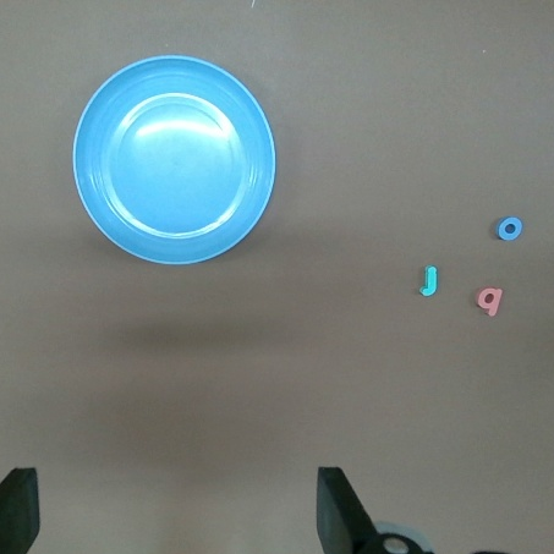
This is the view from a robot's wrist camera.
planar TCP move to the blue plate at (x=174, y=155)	1.0 in to the left, 7.0 in up
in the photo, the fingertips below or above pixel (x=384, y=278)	below
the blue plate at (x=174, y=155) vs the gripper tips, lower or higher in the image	higher
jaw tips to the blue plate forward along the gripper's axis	13.1 in
